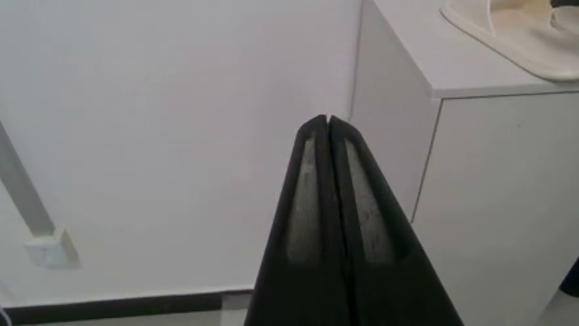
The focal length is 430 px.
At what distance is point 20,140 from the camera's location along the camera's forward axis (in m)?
0.607

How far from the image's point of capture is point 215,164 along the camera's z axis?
670 millimetres

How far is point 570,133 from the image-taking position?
0.357 m

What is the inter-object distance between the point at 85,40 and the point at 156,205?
0.292 metres

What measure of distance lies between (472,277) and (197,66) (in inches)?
16.52

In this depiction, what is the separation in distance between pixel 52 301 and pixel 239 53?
653 mm

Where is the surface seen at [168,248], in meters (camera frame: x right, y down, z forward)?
(-0.220, 0.155, 0.790)

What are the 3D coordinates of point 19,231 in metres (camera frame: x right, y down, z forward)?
(-0.449, 0.114, 0.722)

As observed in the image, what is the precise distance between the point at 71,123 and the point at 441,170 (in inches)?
19.39

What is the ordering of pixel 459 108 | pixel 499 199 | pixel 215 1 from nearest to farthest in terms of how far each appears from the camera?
pixel 459 108 < pixel 499 199 < pixel 215 1

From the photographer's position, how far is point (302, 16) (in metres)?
0.529

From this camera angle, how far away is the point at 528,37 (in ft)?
1.257

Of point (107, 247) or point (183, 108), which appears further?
point (107, 247)

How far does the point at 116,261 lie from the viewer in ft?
2.626

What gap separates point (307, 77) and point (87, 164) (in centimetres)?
35.2

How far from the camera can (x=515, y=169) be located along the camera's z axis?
1.229 feet

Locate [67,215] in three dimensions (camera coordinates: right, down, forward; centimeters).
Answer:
(-36.3, 8.6, 71.0)

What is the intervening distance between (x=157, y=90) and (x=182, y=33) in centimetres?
9.0

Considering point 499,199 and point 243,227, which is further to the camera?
point 243,227

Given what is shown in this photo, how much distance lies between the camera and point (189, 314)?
2.988 ft

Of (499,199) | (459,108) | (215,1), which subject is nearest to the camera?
(459,108)

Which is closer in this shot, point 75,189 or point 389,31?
point 389,31

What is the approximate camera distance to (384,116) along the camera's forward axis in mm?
463
